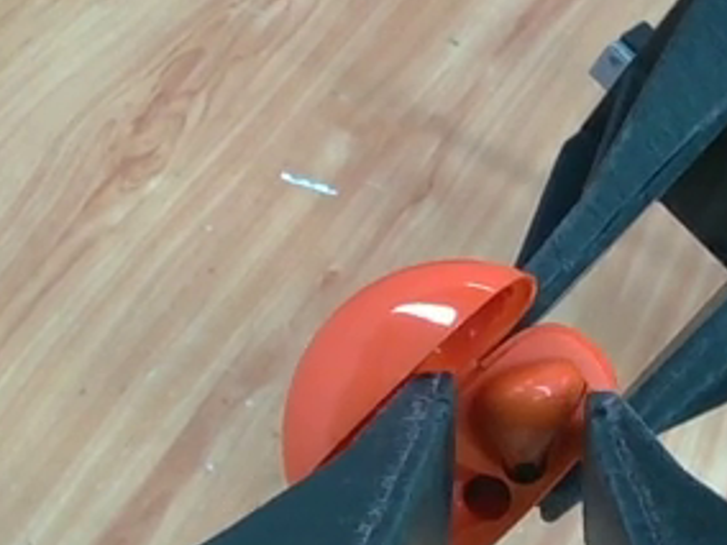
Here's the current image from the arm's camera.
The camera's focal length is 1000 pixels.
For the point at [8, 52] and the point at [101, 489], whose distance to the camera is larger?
the point at [8, 52]
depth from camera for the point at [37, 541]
0.389 meters
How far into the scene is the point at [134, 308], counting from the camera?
0.430 meters
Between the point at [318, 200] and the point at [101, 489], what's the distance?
0.151 meters
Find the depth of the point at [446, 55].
0.493 meters
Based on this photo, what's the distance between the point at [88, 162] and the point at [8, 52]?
0.071 meters
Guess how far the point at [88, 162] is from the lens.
0.460 meters
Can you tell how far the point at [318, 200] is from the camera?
0.455 meters
